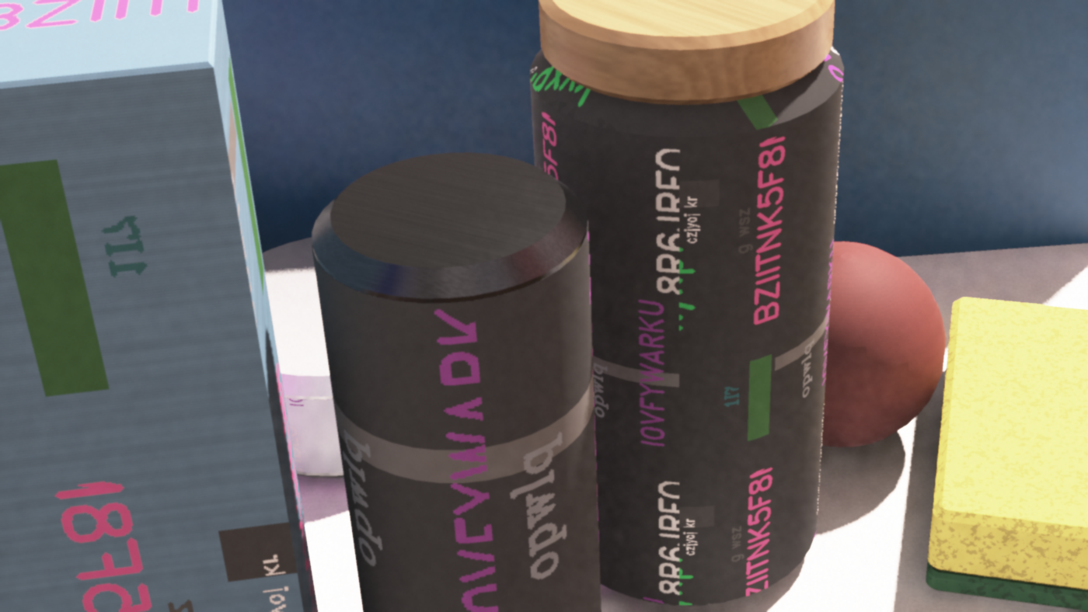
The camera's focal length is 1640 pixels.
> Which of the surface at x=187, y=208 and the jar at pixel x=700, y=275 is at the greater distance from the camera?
The jar at pixel x=700, y=275.
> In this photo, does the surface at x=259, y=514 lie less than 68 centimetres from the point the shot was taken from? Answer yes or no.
Yes.
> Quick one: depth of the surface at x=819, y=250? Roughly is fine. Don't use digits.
Thirty-seven centimetres.
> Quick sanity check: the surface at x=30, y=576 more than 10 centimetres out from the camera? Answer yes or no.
Yes.
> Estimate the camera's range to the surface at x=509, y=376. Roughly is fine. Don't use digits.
Thirty-one centimetres.
